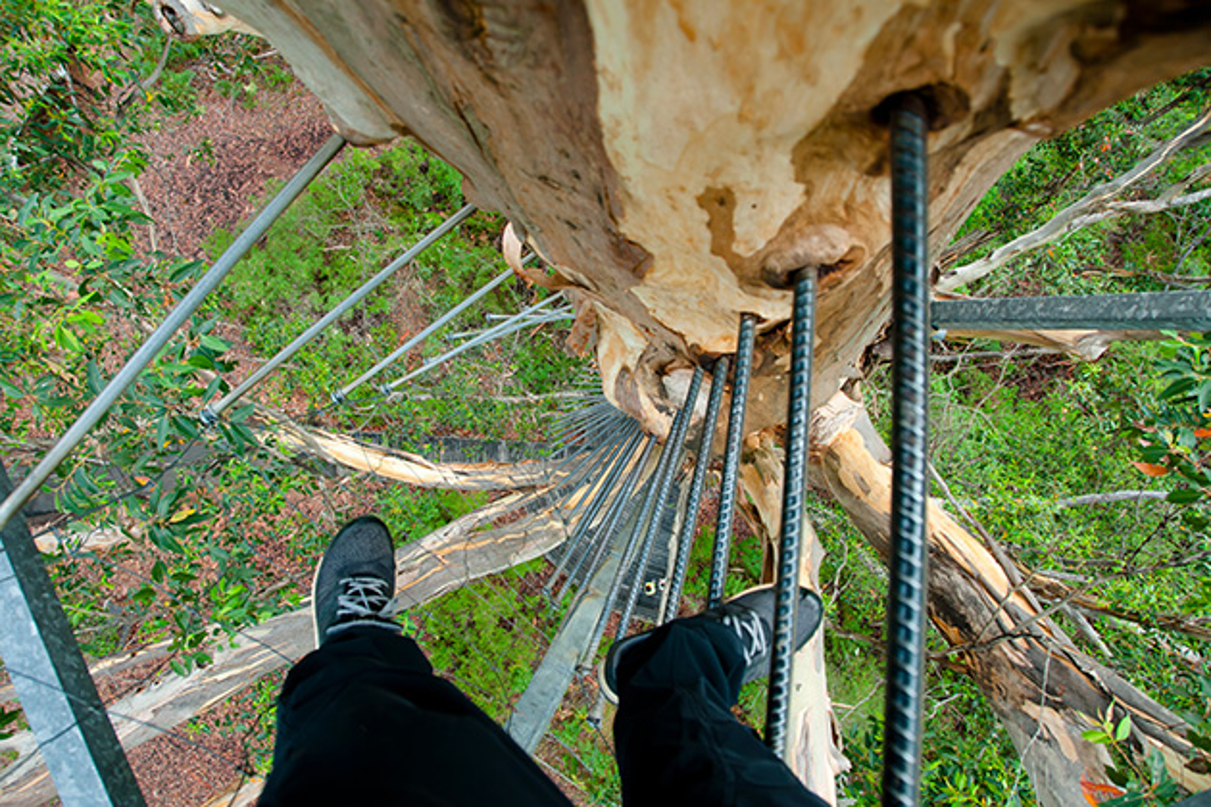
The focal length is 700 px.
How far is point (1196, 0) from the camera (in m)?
0.578
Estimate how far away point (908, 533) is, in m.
0.719
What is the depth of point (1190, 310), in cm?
85.2
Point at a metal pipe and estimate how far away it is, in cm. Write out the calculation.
Position in the image: (792, 517)
Edge pixels: (777, 752), (808, 268)
Size in pixels = sqrt((808 - 777)^2 + (752 - 268)^2) = 485 px
Actual size ≈ 60.0 cm
Distance from the camera = focal length * actual size / size in pixels = 700 * 60.0 / 485 = 86.6 cm
